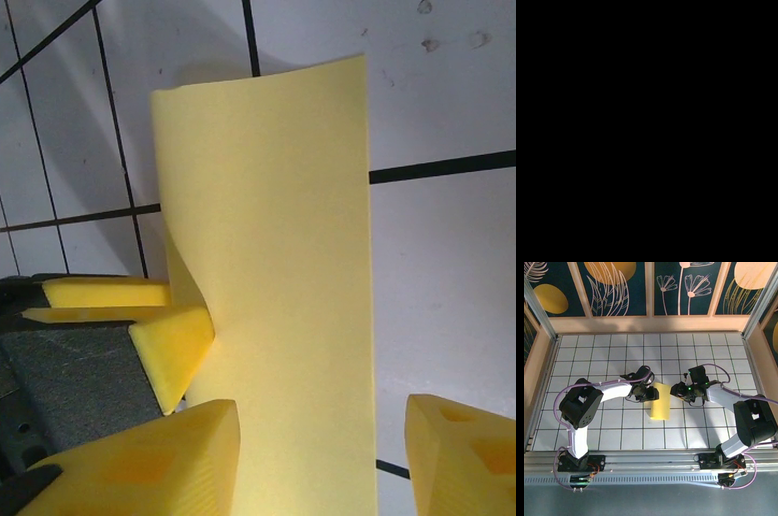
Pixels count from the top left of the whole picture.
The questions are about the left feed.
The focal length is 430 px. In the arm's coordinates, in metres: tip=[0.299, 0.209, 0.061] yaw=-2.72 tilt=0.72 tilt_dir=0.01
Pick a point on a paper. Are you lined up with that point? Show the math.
Paper: at (280, 238)
Spot straight below the gripper: (419, 347)
Gap right in the picture ≈ -0.053 m
Gap up in the picture ≈ 0.031 m
Picture right, in the arm's axes = (cos(yaw), sin(yaw)) = (cos(-2.72), sin(-2.72)) = (-0.912, -0.409)
Picture up, in the arm's axes = (-sin(yaw), cos(yaw)) = (0.409, -0.912)
Move = gap right * picture right + gap up * picture up = -0.053 * (-0.912, -0.409) + 0.031 * (0.409, -0.912) = (0.061, -0.007) m
Goal = tip + move = (0.299, 0.209) + (0.061, -0.007) = (0.360, 0.202) m
Length of the move = sqrt(0.061^2 + (-0.007)^2) = 0.061 m
Lined up (within 0.02 m)? 0.061 >= 0.02, so no
